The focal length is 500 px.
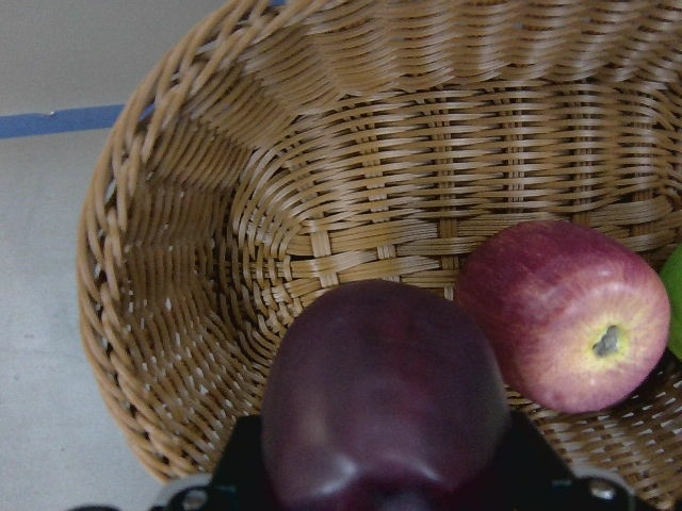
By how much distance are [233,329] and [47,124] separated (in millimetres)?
130

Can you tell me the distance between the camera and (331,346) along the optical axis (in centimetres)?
11.9

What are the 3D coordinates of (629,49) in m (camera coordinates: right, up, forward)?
(0.129, 0.093, 0.222)

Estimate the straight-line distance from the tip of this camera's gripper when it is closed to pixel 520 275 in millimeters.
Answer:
84

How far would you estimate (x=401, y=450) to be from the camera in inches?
4.01

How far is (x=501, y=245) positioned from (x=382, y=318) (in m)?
0.112

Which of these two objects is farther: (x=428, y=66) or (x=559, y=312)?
(x=428, y=66)

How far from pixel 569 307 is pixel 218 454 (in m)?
0.158

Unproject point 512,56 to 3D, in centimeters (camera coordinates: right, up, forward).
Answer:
(7.6, 8.9, 22.2)

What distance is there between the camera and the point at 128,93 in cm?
22.6

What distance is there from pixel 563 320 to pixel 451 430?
0.332ft

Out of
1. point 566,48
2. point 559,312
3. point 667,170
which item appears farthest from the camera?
point 667,170

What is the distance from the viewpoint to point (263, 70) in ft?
0.622

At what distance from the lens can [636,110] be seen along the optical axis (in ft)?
0.800

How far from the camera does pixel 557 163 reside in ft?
0.804

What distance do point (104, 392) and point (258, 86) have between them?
133 mm

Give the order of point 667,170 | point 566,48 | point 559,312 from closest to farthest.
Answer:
point 559,312 < point 566,48 < point 667,170

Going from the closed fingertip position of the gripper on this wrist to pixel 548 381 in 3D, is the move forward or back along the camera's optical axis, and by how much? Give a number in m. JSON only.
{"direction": "forward", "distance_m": 0.032}

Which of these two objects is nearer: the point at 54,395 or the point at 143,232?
the point at 143,232

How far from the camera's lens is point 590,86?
23.9 centimetres

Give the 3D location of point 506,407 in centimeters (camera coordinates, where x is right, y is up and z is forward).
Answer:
(4.2, -3.9, 12.7)

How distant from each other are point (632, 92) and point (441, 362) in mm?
204

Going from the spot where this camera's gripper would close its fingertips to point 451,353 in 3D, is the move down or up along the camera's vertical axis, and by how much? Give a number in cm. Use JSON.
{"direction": "up", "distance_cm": 3.4}

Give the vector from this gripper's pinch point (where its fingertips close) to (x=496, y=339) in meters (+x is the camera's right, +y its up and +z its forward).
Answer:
(0.049, 0.024, 0.038)

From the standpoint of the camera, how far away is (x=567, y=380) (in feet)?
0.634

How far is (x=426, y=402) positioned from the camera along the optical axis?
107 millimetres
